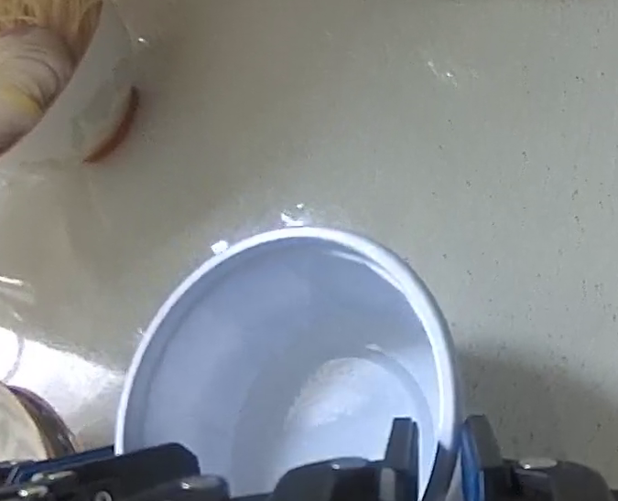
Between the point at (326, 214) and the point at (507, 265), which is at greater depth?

The point at (326, 214)

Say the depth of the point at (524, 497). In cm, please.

Around 9.2 centimeters

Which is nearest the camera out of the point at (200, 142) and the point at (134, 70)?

The point at (200, 142)

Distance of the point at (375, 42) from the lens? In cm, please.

Around 30.4 centimeters

